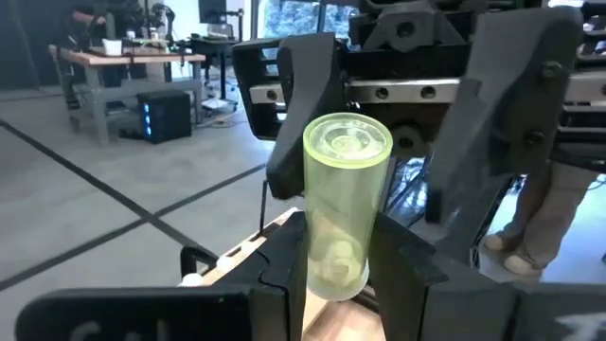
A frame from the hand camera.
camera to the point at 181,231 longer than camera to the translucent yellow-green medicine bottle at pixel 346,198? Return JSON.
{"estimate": true}

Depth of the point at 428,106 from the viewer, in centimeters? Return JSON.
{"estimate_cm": 14.5}

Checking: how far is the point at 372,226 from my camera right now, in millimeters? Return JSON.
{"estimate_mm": 93}

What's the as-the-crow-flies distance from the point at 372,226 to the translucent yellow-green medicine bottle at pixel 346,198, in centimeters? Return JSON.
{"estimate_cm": 1.8}

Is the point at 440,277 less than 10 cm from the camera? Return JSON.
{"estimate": true}

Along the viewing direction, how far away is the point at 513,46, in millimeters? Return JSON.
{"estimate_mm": 98}

